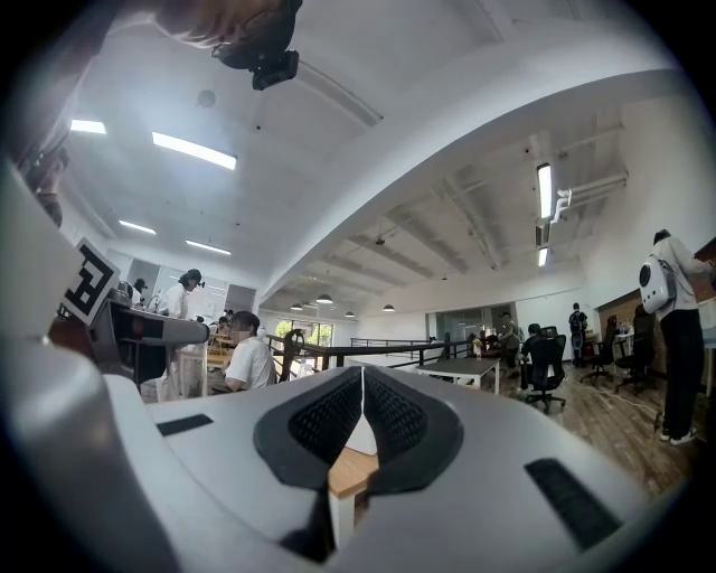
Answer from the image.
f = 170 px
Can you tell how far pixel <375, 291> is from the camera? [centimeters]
Close to 823.6 centimeters.
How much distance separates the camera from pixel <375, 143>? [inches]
I'd say 59.2 inches.
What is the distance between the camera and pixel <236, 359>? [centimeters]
Close to 88.7 centimeters.
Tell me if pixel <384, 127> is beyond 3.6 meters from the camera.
nope
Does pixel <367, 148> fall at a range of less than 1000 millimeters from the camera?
nope
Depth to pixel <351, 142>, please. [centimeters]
Maybe 200.8 centimeters.
